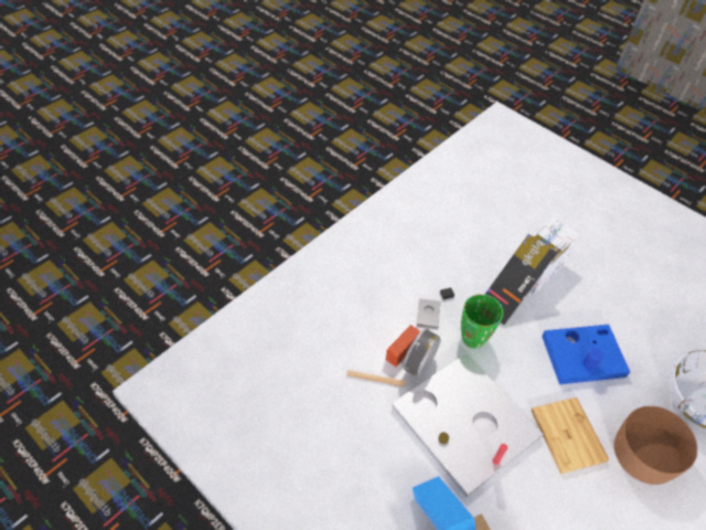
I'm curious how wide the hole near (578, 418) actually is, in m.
Around 0.019 m
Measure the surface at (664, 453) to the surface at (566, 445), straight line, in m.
Around 0.170 m
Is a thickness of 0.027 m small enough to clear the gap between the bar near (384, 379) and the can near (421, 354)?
No
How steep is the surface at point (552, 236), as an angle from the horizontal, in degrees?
Around 0 deg
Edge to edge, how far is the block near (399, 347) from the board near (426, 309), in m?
Around 0.026 m
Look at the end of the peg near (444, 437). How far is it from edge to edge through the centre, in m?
Around 0.019 m
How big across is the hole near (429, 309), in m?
Around 0.021 m
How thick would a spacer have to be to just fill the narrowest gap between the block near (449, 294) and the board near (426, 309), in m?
Around 0.009 m
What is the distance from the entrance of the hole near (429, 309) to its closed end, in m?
Around 0.006 m
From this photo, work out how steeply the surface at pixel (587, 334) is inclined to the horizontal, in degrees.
Around 0 deg
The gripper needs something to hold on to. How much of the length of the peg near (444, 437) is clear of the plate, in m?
Around 0.007 m
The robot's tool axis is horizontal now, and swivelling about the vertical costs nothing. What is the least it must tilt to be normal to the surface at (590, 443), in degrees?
Around 90 deg
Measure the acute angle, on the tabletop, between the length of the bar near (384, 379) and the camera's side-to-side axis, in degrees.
Around 11 deg
